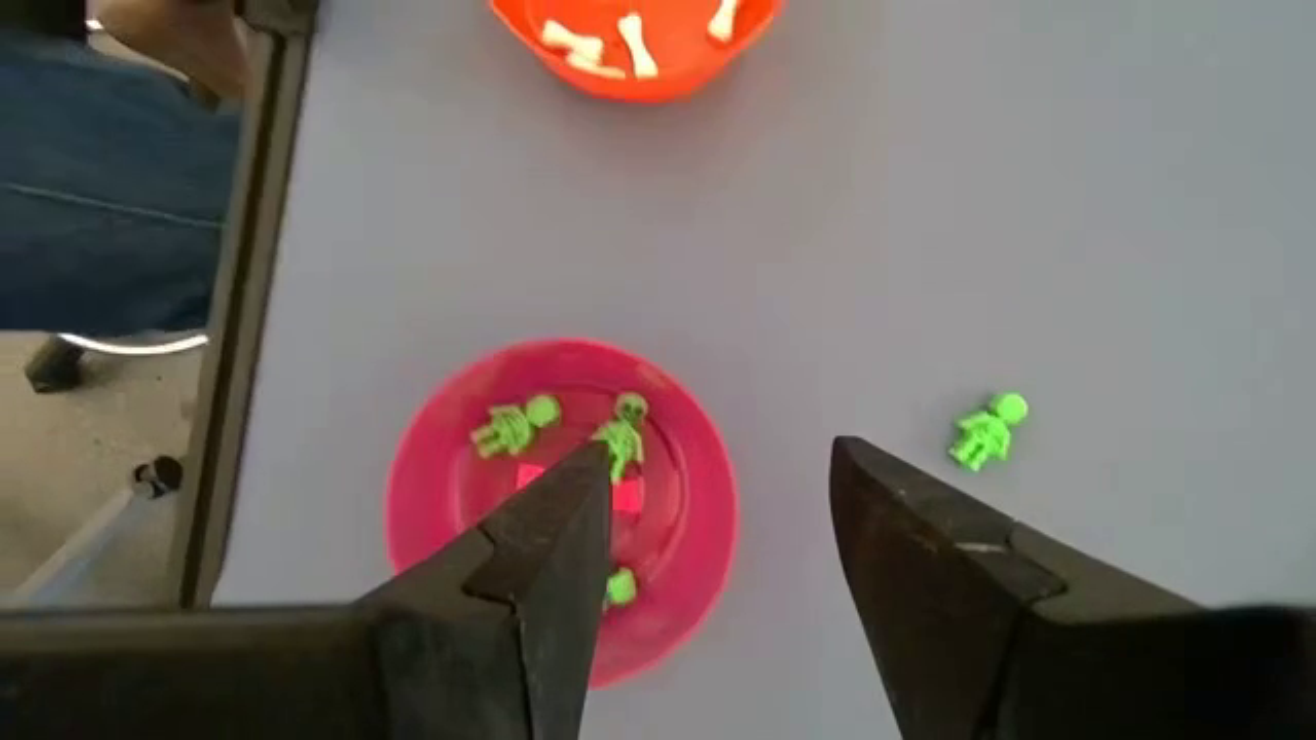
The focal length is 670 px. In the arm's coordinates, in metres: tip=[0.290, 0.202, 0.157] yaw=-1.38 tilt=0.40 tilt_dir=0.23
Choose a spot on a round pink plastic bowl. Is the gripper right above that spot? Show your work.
Round pink plastic bowl: pixel (689, 484)
Where the gripper would land: (689, 435)
Offset right in the picture ≈ 0.000 m
Offset up in the picture ≈ -0.020 m
Picture right, in the arm's axes = (cos(yaw), sin(yaw)) = (cos(-1.38), sin(-1.38)) = (0.190, -0.982)
Picture up, in the arm's axes = (-sin(yaw), cos(yaw)) = (0.982, 0.190)
Move = offset right × picture right + offset up × picture up = 0.000 × (0.190, -0.982) + (-0.020) × (0.982, 0.190) = (-0.020, -0.004) m
Goal = tip + move = (0.290, 0.202) + (-0.020, -0.004) = (0.270, 0.198) m
Distance to move = √((-0.020)² + (-0.004)²) = 0.02040 m
Lined up (within 0.02 m)? 0.02040 ≥ 0.02, so no
